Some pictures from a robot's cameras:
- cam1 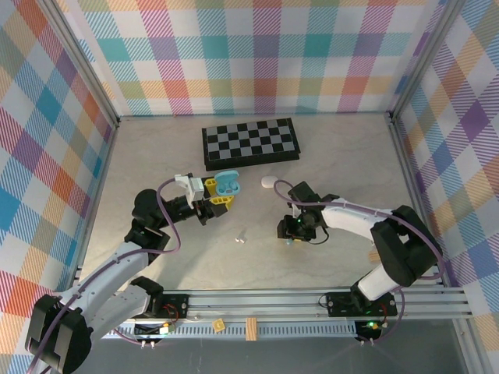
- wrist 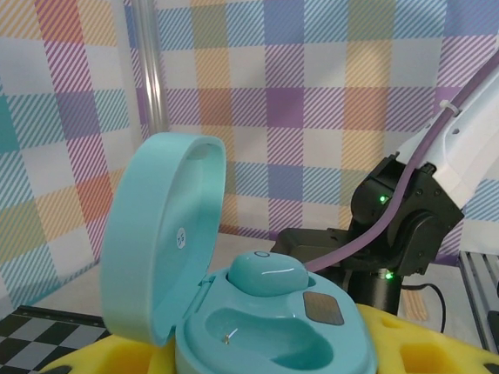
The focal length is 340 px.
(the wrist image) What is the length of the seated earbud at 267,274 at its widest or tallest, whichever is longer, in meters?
0.020 m
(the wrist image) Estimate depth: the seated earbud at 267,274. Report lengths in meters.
0.080 m
